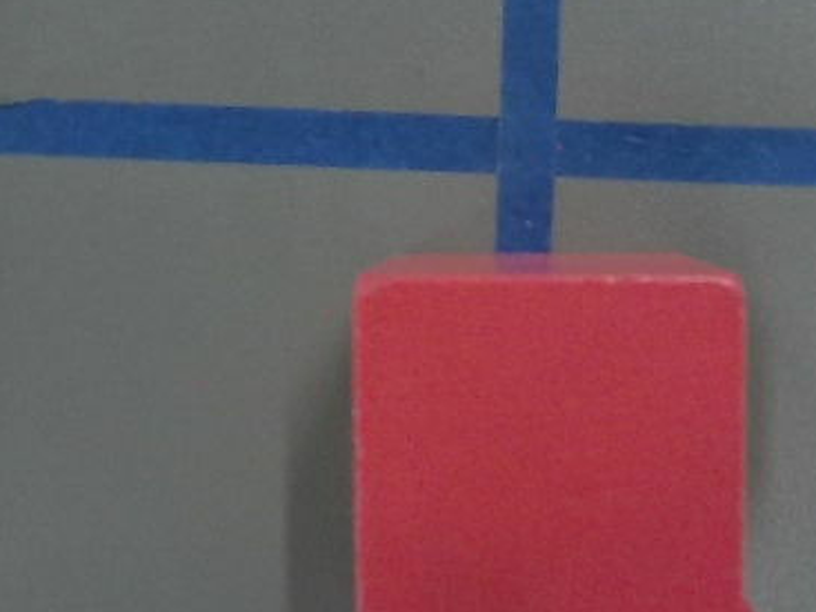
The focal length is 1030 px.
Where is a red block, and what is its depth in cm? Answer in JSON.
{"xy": [550, 403], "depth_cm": 13.3}
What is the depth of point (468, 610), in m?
0.137
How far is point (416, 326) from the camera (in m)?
0.133
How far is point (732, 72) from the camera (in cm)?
17.9
